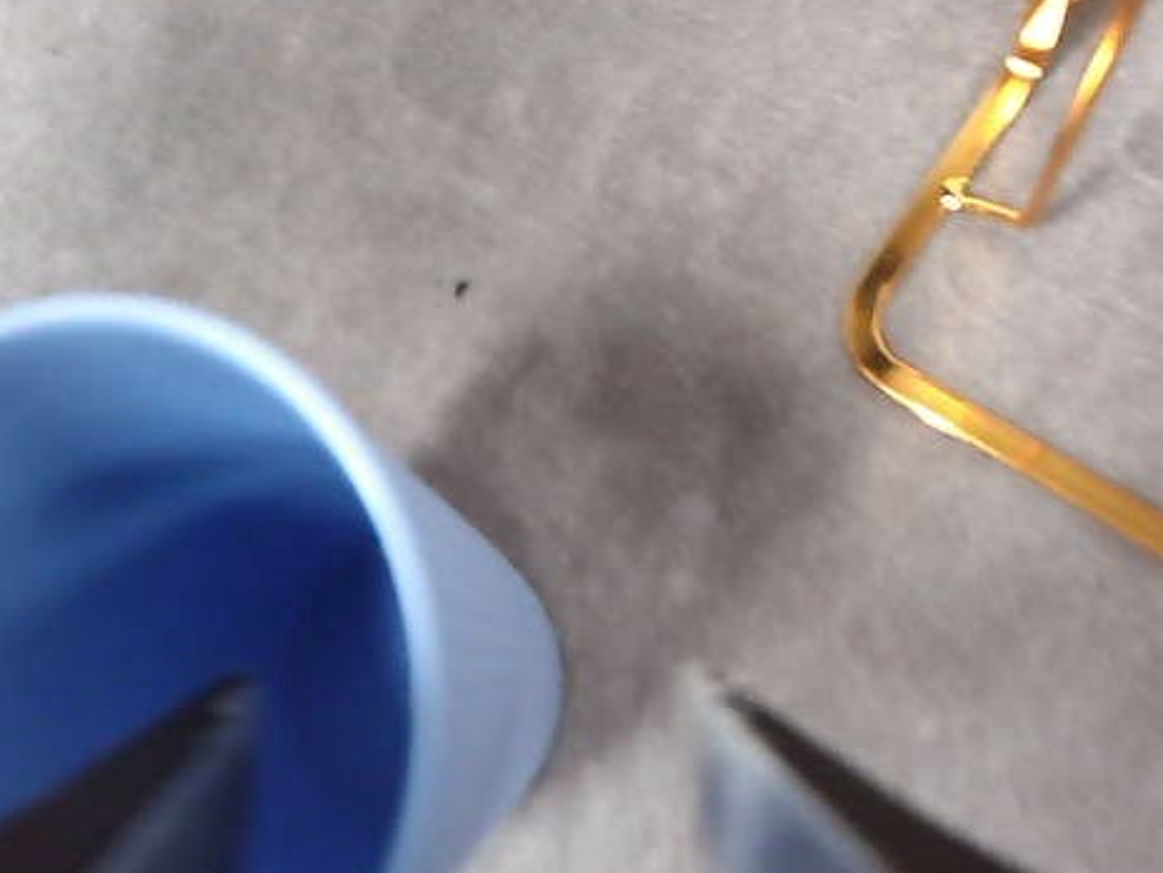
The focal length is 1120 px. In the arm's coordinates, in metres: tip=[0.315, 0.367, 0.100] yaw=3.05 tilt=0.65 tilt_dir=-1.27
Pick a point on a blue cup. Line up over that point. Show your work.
Blue cup: pixel (98, 506)
Going straight down, the gripper lands at: (501, 755)
Error right in the picture ~ -0.060 m
Error up in the picture ~ 0.033 m
Picture right, in the arm's axes = (cos(yaw), sin(yaw)) = (cos(3.05), sin(3.05)) = (-0.996, 0.091)
Picture up, in the arm's axes = (-sin(yaw), cos(yaw)) = (-0.091, -0.996)
Move = error right * picture right + error up * picture up = -0.060 * (-0.996, 0.091) + 0.033 * (-0.091, -0.996) = (0.057, -0.038) m
Target = tip + move = (0.315, 0.367) + (0.057, -0.038) = (0.372, 0.329) m
Distance to move = sqrt(0.057**2 + (-0.038)**2) = 0.069 m
Lined up to begin with (within 0.02 m)? 0.069 >= 0.02, so no
